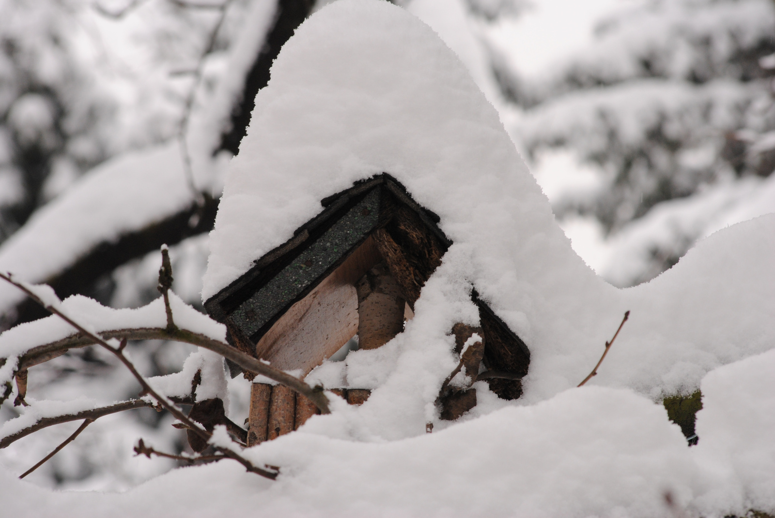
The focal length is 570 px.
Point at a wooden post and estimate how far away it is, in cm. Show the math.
Pixel: (379, 308)
Endpoints: (376, 347), (381, 262)
Apparent size = sqrt((381 - 376)**2 + (347 - 262)**2) = 85 px
Actual size ~ 9.7 cm
Distance = focal length * actual size / apparent size = 570 * 9.7 / 85 = 65.0 cm
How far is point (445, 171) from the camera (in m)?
0.545
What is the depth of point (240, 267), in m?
0.510
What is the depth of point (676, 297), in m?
0.556
